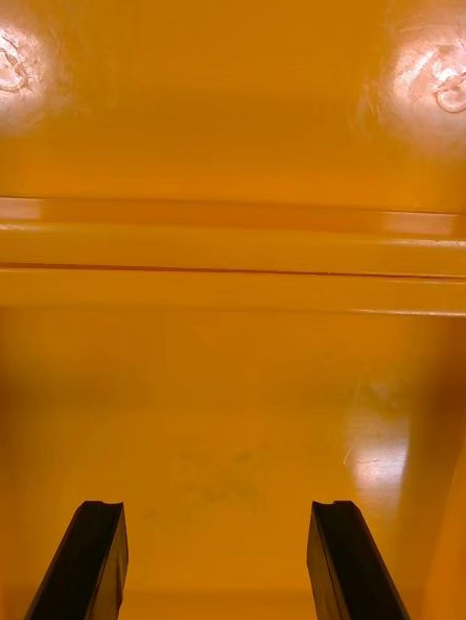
nearer of the spot at pixel x=192, y=75 and the spot at pixel x=197, y=482 ... spot at pixel x=192, y=75
viewer distance to the spot at pixel x=289, y=145 (centimeters) ... 20.0
more distant: the spot at pixel x=409, y=262 or the spot at pixel x=302, y=604 ... spot at pixel x=302, y=604
the spot at pixel x=147, y=436 or the spot at pixel x=460, y=231 farther away ... spot at pixel x=147, y=436
the spot at pixel x=409, y=262 / the spot at pixel x=302, y=604 distance (centimeters) ... 27.4
direct distance the spot at pixel x=147, y=436–the spot at pixel x=192, y=75 (centimeters) ... 19.6
the spot at pixel x=289, y=145 / the spot at pixel x=460, y=231 distance (centimeters) ... 8.6
